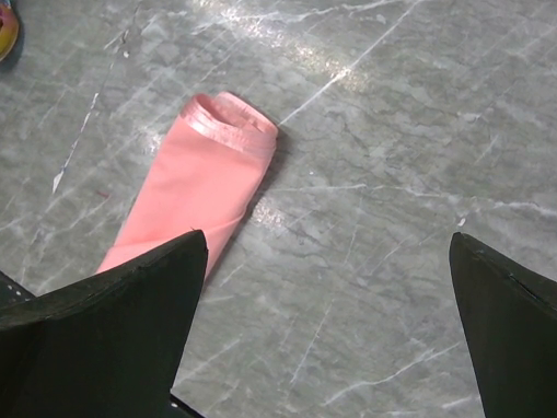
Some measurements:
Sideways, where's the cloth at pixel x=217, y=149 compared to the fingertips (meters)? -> About 0.095 meters to the left, I think.
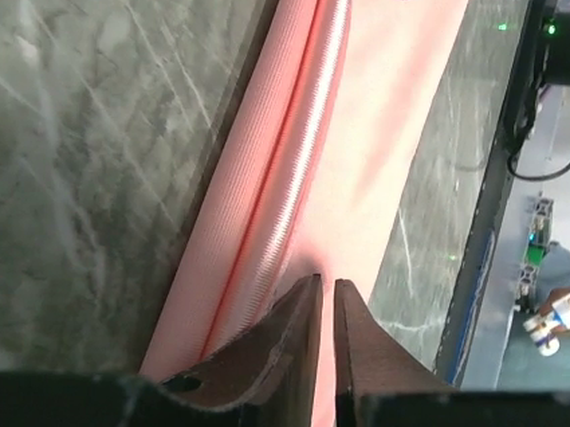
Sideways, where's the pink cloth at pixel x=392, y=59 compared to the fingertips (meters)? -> About 0.020 meters to the right, I think.
